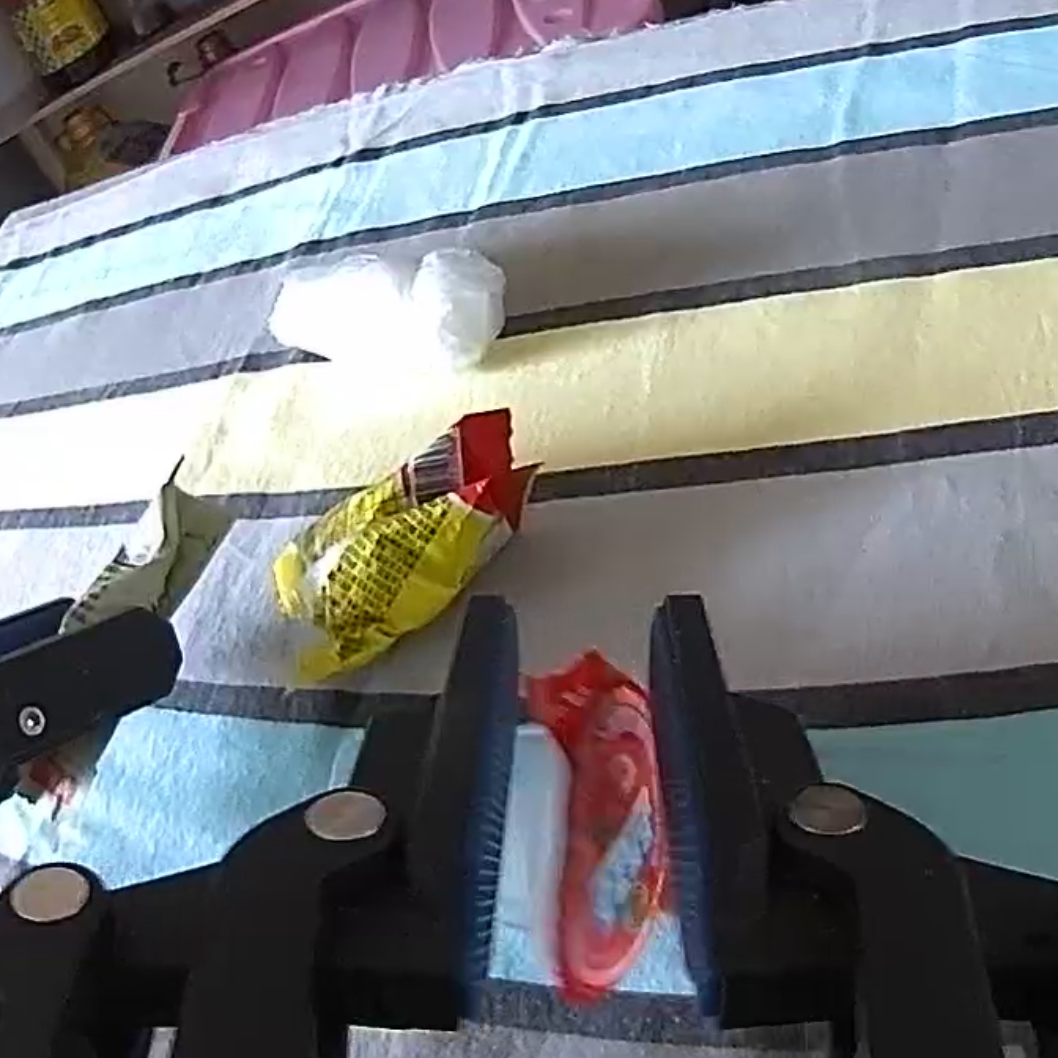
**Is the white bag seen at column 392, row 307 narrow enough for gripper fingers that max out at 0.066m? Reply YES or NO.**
YES

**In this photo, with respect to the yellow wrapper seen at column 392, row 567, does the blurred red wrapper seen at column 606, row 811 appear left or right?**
right

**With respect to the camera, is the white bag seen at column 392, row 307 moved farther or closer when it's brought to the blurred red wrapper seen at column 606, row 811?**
closer

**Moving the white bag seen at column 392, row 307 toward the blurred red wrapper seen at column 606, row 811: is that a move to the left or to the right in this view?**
right

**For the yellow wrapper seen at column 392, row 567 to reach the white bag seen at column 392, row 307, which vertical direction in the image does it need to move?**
up

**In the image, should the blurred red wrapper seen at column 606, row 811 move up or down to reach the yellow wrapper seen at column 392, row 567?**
up

